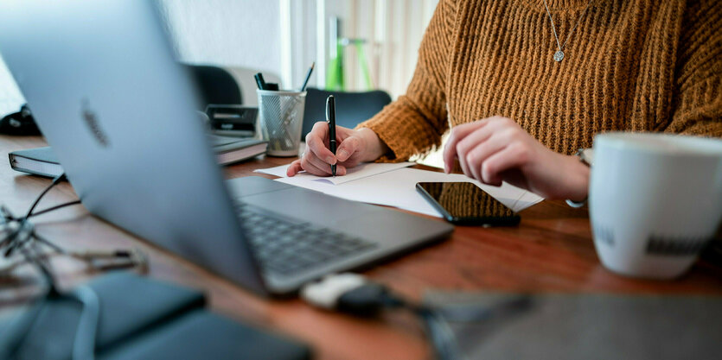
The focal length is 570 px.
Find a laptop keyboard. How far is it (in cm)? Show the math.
Pixel: (295, 241)
Edge pixels: (243, 227), (373, 248)
Size in pixels = sqrt((373 - 243)^2 + (248 - 227)^2) = 132 px
Real size ≈ 10.6 cm
Distance from the camera = focal length * real size / size in pixels = 570 * 10.6 / 132 = 45.8 cm
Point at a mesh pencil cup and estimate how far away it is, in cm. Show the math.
Pixel: (281, 120)
Edge pixels: (279, 91), (284, 155)
Size in pixels = sqrt((284 - 279)^2 + (155 - 91)^2) = 64 px
Real size ≈ 10.3 cm
Distance from the camera = focal length * real size / size in pixels = 570 * 10.3 / 64 = 91.7 cm
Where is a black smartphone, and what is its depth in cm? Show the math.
Pixel: (467, 204)
Edge pixels: (416, 187), (518, 221)
Size in pixels = sqrt((518 - 416)^2 + (221 - 187)^2) = 108 px
Real size ≈ 11.2 cm
Distance from the camera = focal length * real size / size in pixels = 570 * 11.2 / 108 = 59.1 cm
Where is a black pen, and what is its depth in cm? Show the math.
Pixel: (331, 128)
Edge pixels: (330, 95), (334, 176)
Size in pixels = sqrt((334 - 330)^2 + (176 - 95)^2) = 81 px
Real size ≈ 11.1 cm
Distance from the camera = focal length * real size / size in pixels = 570 * 11.1 / 81 = 78.1 cm
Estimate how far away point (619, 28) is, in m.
0.825
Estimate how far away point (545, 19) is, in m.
0.894
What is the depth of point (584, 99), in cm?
83.2
